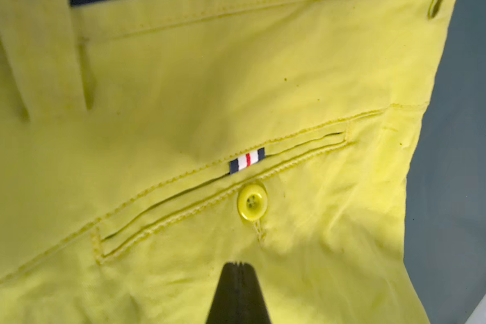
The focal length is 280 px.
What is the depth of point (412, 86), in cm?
16.9
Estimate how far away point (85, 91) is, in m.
0.088
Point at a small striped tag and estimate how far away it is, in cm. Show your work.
Position in the image: (251, 158)
Edges: (229, 168), (264, 152)
Apparent size = √((264 - 229)² + (168 - 152)²) = 38 px
True size ≈ 1.8 cm
Distance = focal length × true size / apparent size = 280 × 1.8 / 38 = 13.3 cm
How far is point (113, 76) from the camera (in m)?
0.092
